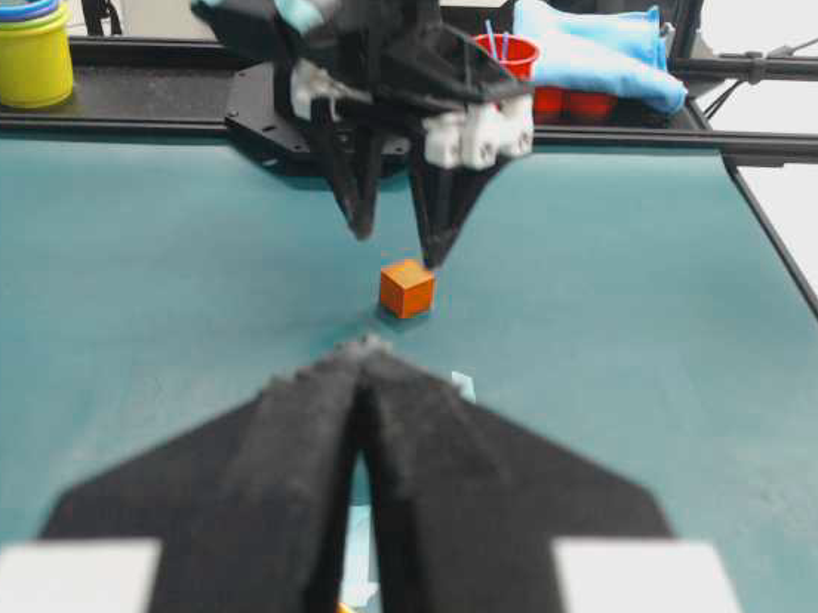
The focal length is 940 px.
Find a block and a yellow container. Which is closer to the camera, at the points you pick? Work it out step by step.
Block: pixel (406, 289), depth: about 53.7 cm
Yellow container: pixel (21, 46), depth: about 71.6 cm
Depths: 53.7 < 71.6
Closer: block
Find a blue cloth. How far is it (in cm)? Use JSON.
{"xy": [593, 54], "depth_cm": 75.9}
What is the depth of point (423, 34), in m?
0.41
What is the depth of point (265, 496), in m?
0.07
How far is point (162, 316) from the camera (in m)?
0.55
